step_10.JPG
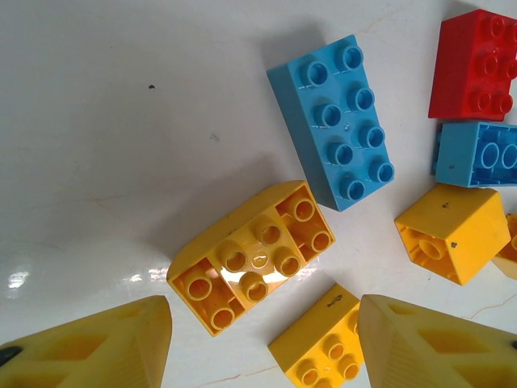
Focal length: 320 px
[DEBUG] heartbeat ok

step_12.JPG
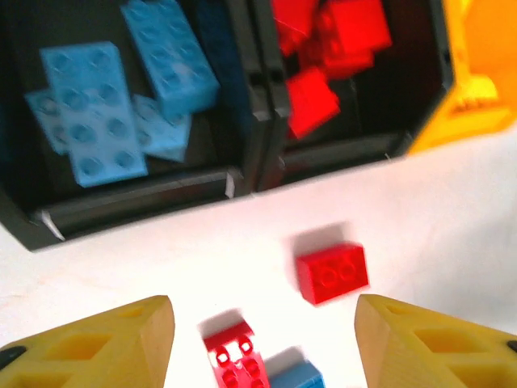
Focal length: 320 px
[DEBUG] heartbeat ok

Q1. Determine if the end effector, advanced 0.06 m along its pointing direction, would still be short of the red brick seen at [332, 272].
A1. Yes.

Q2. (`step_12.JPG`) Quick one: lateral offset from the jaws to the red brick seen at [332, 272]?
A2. 0.05 m to the right.

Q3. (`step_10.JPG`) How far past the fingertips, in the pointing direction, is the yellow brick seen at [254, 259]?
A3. Around 0.03 m.

